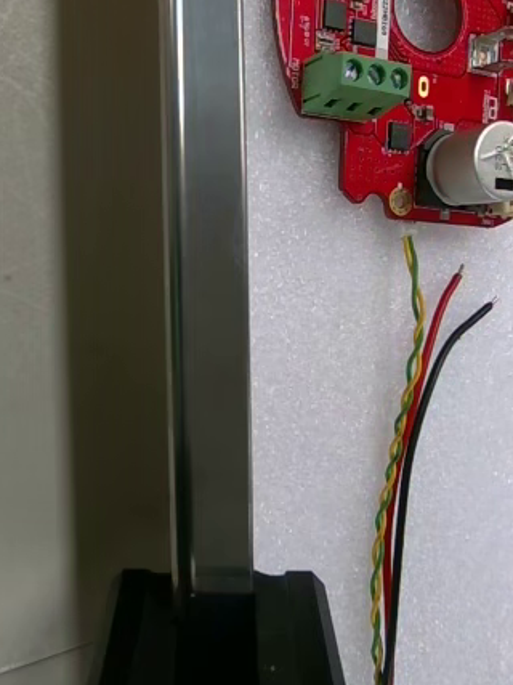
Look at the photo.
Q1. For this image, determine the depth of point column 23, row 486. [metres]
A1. about 0.108 m

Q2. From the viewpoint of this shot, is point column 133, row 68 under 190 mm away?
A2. yes

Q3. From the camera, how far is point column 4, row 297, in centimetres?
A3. about 10.1 cm

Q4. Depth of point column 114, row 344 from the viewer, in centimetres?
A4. about 11.4 cm

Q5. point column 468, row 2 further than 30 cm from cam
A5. no

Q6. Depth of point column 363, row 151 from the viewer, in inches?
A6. about 5.7 in

